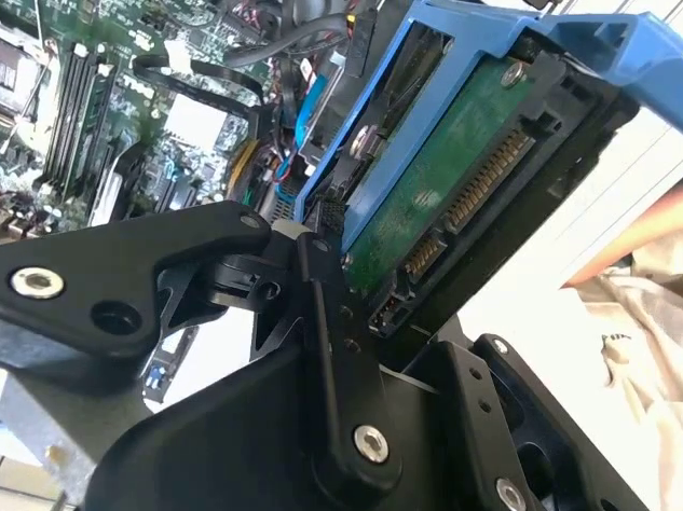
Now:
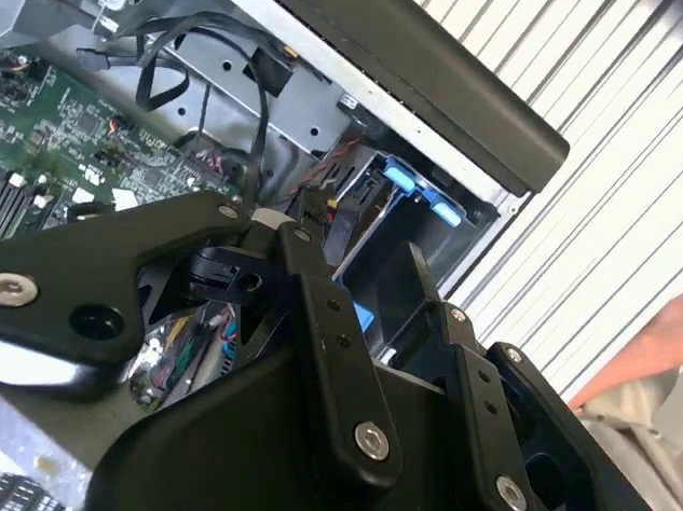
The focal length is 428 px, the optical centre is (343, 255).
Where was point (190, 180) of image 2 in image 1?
[230, 38]
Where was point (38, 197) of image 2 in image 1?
[101, 66]
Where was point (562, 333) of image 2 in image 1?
[604, 176]
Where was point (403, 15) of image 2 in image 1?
out of view
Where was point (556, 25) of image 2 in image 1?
out of view
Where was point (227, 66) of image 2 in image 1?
out of view
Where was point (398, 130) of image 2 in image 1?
out of view
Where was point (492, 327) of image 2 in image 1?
hidden
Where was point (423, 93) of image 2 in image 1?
out of view
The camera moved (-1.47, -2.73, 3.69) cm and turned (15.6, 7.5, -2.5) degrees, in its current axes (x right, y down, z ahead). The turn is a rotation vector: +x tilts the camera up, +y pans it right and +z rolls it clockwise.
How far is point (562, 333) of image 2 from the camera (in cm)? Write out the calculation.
In image 1: (604, 176)
Lens distortion: small
Without the rotation = (604, 176) rotated by (-15.6, -7.5, 2.5) degrees = (531, 304)
Disparity in x = 531 - 562 = -31 px
Pixels from centre = 531 - 343 = 188 px
Depth = (focal length × move right - pixels from centre × move ahead) / disparity = (428 × (-1.47) - 188 × 3.69) / (-31) = (-629.16 - 693.72) / (-31) = -1322.88 / (-31) = 42.7 cm
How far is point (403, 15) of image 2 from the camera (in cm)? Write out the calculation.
In image 1: out of view, so can't triangulate
Depth ≈ 17.9 cm
